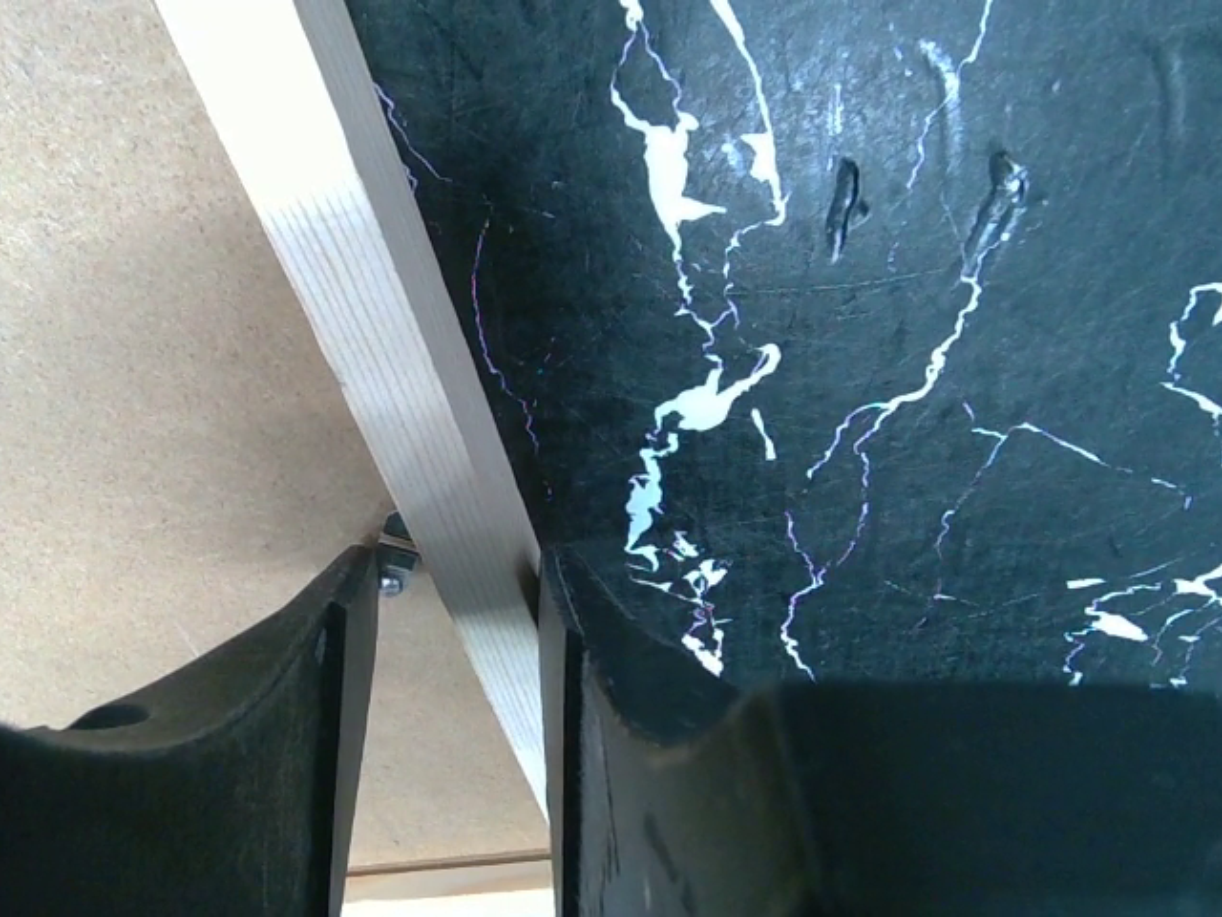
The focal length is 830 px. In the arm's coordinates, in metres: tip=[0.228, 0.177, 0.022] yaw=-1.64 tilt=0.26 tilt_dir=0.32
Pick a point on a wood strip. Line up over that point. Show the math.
Wood strip: at (270, 52)
Where the gripper would land: (456, 565)
Offset right in the picture: about -0.018 m
Offset up in the picture: about 0.085 m
Picture right, in the arm's axes = (cos(yaw), sin(yaw)) = (cos(-1.64), sin(-1.64)) = (-0.069, -0.998)
Picture up, in the arm's axes = (-sin(yaw), cos(yaw)) = (0.998, -0.069)
Move = offset right * picture right + offset up * picture up = -0.018 * (-0.069, -0.998) + 0.085 * (0.998, -0.069) = (0.086, 0.012) m
New position = tip + move = (0.228, 0.177) + (0.086, 0.012) = (0.314, 0.189) m
Length of the move = sqrt(0.086^2 + 0.012^2) = 0.087 m
Lined up already (within 0.02 m)? 0.087 >= 0.02, so no
